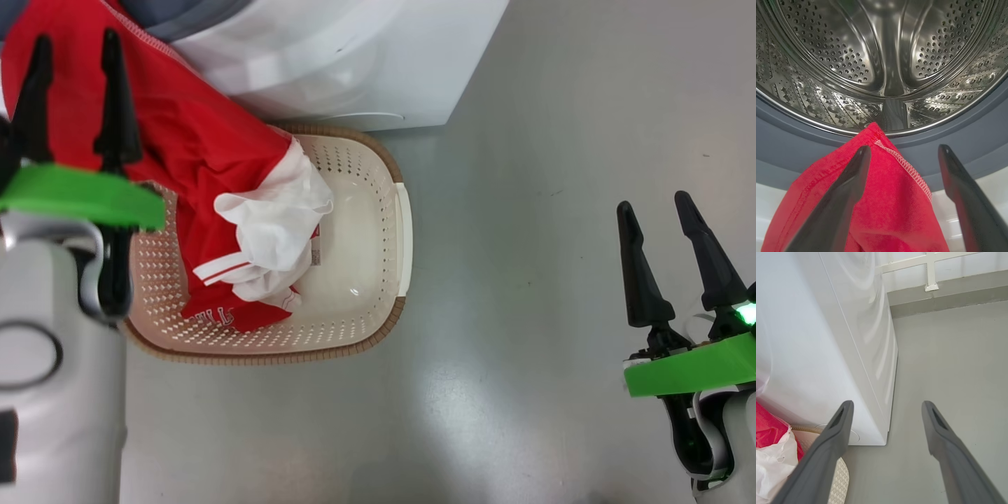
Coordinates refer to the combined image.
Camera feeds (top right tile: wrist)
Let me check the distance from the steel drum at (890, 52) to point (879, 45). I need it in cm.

2.9cm

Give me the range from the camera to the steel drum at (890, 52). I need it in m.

0.439m

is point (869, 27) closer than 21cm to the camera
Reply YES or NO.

NO

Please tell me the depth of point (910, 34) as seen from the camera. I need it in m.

0.413m

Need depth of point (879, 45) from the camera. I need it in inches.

17.0in

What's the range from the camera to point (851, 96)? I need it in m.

0.448m

